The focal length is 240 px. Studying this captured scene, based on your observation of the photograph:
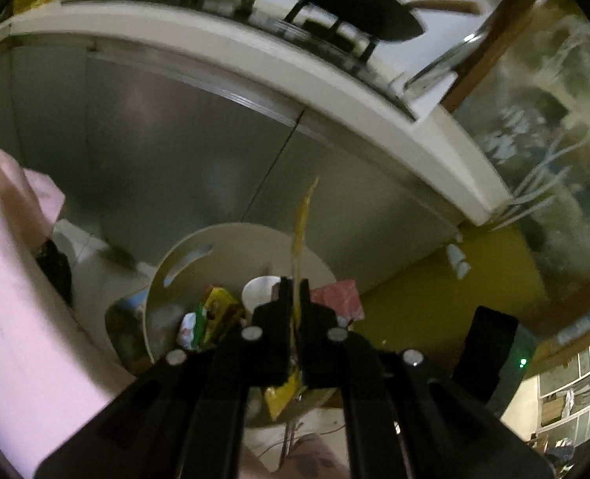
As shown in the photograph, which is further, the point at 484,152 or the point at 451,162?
the point at 484,152

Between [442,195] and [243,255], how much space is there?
32.5 centimetres

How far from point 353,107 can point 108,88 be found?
37.3 centimetres

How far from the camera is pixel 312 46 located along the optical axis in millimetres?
281

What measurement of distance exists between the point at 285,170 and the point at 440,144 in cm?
28.9

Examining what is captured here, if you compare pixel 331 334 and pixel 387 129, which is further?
pixel 387 129

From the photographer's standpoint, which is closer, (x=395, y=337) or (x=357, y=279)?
(x=395, y=337)

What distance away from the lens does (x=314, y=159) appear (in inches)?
12.99

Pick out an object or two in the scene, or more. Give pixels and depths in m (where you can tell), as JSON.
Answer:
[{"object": "round beige trash bin", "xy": [195, 241], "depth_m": 0.242}, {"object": "yellow packet", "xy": [303, 225]}]

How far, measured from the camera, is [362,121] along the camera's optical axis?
263 mm

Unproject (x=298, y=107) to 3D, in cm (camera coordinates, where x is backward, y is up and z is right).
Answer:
(-27.4, 16.6, 0.5)

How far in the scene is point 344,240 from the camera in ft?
1.509

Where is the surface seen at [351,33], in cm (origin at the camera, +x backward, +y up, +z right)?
(-40.4, 48.2, 13.6)

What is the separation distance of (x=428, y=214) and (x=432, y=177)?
0.305ft

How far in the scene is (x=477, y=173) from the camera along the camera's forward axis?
377 millimetres

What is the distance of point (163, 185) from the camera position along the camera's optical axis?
15.59 inches

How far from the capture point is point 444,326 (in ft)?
1.271

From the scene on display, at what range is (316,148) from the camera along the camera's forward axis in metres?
0.316
